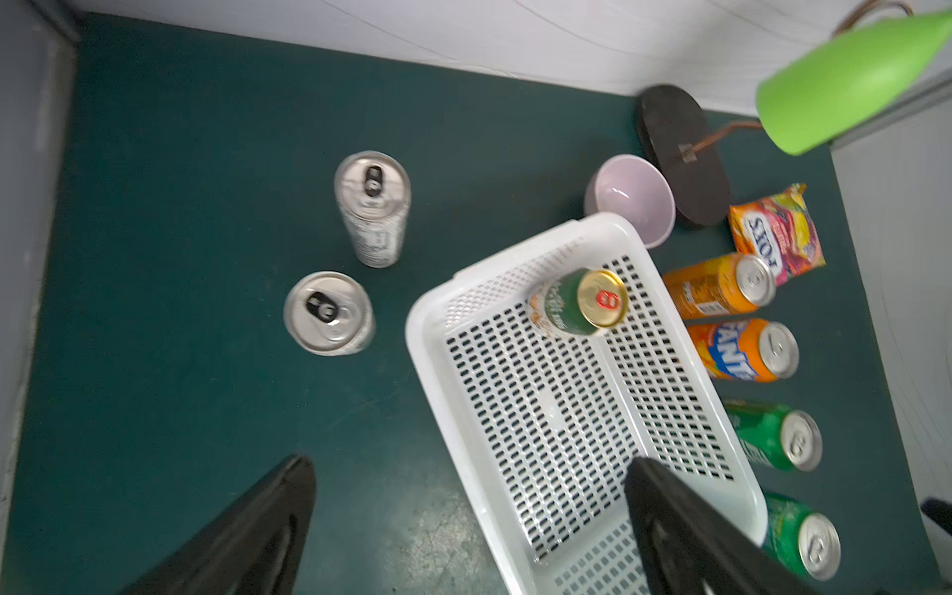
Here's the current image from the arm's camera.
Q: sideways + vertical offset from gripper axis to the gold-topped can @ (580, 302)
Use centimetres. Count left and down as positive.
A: [-10.0, 6.1]
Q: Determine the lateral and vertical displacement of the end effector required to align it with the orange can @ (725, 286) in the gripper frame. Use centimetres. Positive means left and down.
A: [-28.2, 7.8]
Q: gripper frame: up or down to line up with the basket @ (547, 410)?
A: down
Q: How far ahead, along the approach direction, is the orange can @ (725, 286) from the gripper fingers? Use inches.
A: 10.5
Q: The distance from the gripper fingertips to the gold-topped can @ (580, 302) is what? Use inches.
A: 9.3
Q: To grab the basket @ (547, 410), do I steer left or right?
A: right
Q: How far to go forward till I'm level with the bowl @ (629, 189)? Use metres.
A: 0.384
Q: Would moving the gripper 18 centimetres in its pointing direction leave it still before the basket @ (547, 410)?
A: yes
